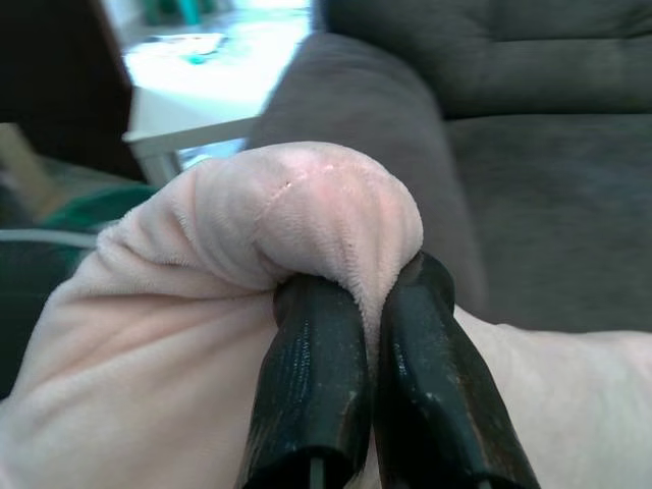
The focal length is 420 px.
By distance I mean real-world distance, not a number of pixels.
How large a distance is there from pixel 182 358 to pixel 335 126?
38.0cm

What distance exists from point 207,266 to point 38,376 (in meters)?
0.062

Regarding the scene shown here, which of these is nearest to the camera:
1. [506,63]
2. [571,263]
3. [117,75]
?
[571,263]

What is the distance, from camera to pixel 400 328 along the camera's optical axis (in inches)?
2.51

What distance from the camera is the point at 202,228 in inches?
3.75

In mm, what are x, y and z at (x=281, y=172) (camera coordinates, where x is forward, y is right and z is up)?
(80, -9, 13)

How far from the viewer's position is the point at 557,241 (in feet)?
1.600

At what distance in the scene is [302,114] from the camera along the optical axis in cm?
47.7

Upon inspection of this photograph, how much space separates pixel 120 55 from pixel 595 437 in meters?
1.247

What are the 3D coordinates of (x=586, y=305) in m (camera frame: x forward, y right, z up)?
(0.443, 0.277, -0.068)

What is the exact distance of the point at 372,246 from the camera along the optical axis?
73 millimetres

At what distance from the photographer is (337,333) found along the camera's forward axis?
0.207 ft

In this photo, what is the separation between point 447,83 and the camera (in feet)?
2.556

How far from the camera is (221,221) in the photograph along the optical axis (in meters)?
0.088

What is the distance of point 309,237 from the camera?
72mm

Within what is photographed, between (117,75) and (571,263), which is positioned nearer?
(571,263)

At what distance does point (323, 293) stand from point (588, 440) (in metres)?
0.156

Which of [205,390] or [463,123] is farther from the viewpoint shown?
[463,123]

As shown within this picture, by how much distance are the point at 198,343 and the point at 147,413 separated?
21 mm

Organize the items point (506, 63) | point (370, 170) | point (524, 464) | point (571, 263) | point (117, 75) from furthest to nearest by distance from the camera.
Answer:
point (117, 75) → point (506, 63) → point (571, 263) → point (370, 170) → point (524, 464)

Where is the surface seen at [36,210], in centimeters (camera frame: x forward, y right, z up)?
(90.6, -64.7, 7.0)

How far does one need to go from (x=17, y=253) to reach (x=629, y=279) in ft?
1.970

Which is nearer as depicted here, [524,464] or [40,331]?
[524,464]
